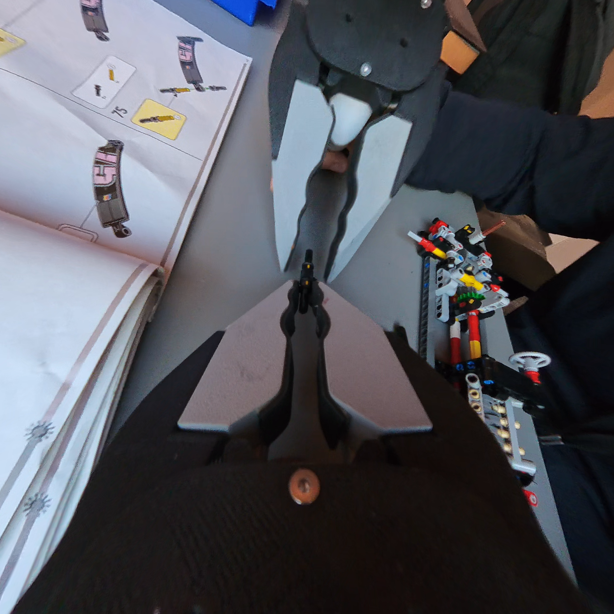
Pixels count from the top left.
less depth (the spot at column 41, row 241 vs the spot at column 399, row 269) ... spot at column 41, row 241
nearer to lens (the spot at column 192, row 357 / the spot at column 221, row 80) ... spot at column 192, row 357
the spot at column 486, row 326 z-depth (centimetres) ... 26.6
